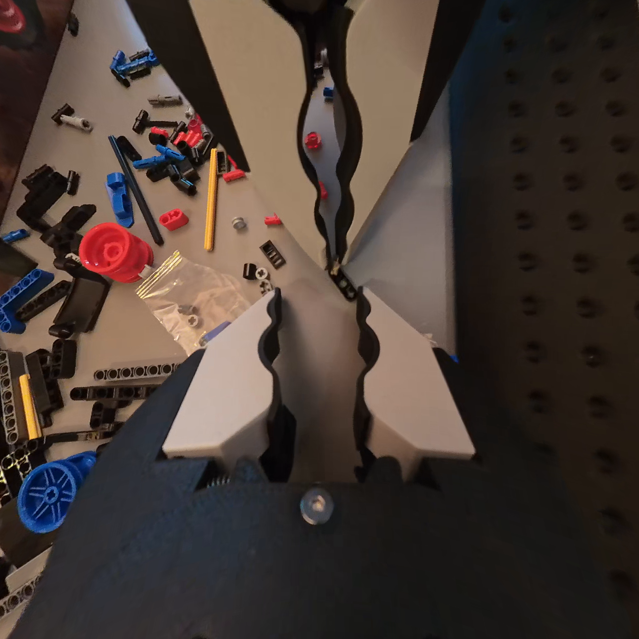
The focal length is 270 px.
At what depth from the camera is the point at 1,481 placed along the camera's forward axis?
0.14 metres

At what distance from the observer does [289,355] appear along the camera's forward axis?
0.15m

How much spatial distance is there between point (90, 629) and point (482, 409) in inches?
3.31

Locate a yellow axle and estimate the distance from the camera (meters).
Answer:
[211, 200], 0.169 meters

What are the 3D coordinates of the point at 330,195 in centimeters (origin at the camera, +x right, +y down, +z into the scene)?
(0.7, -7.7, 16.7)

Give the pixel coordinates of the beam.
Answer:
(345, 287)

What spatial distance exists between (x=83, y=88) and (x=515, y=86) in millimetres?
297

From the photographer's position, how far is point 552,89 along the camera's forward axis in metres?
0.14

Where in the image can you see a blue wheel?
(48, 491)

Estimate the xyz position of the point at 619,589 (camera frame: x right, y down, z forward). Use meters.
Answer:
(0.113, 0.102, 0.101)

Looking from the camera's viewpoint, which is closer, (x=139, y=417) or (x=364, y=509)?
(x=364, y=509)

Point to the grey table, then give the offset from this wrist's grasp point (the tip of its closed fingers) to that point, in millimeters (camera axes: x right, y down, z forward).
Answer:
(193, 238), offset (-80, -36, 20)

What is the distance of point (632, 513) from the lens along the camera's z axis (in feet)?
0.34

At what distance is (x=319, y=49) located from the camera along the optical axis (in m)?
0.11

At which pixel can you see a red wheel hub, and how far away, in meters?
[110,252], 0.161 meters

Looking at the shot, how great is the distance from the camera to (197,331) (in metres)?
0.16

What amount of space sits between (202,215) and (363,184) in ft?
0.39

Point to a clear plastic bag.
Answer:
[186,294]

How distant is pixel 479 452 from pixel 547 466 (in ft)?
0.27

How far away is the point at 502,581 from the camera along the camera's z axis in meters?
0.04

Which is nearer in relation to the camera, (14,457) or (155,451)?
(155,451)

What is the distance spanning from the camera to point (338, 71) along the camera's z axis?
0.08 m

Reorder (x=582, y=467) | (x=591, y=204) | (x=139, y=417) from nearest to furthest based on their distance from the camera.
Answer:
1. (x=139, y=417)
2. (x=582, y=467)
3. (x=591, y=204)
